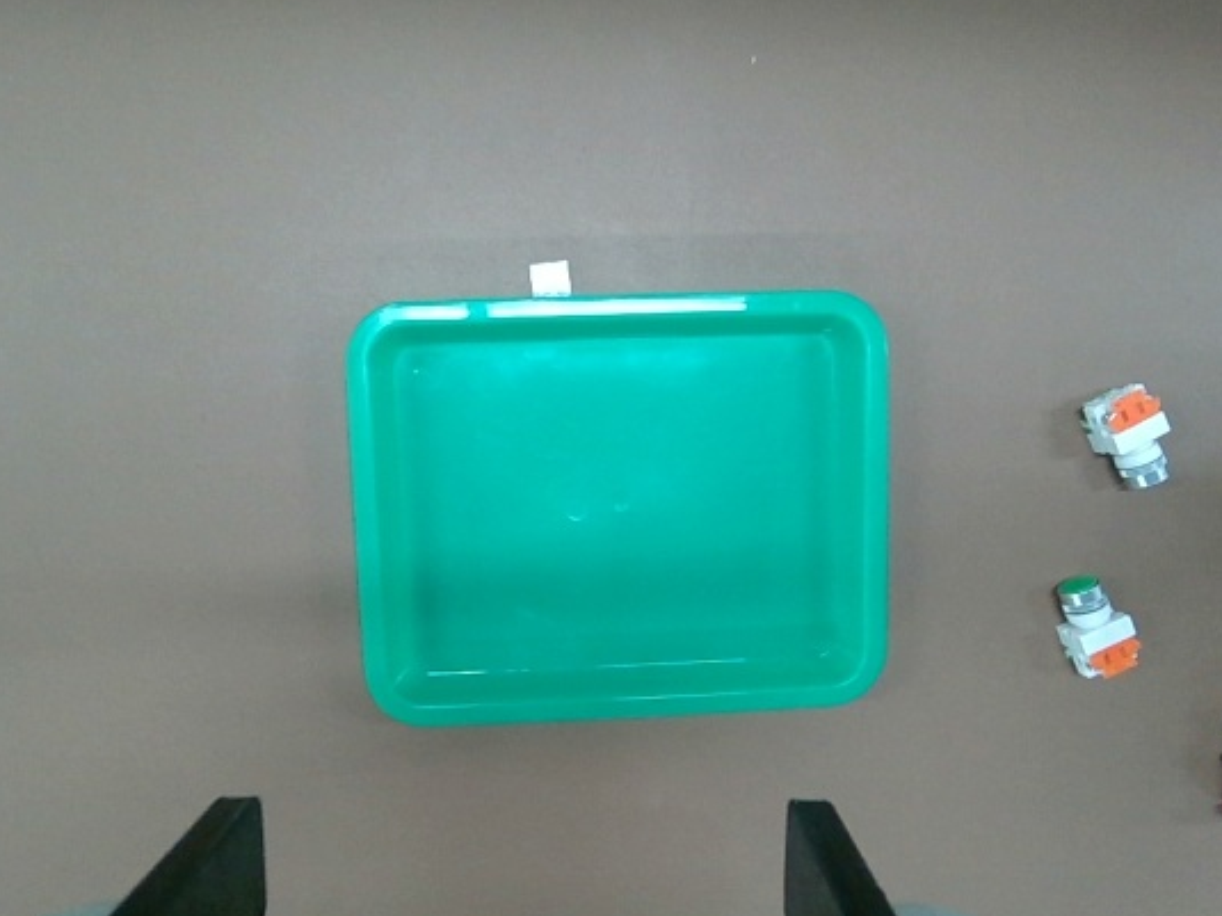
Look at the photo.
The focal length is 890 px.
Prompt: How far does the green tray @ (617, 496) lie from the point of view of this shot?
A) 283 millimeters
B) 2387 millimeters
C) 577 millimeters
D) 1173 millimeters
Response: C)

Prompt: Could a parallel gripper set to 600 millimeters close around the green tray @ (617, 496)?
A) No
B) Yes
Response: B)

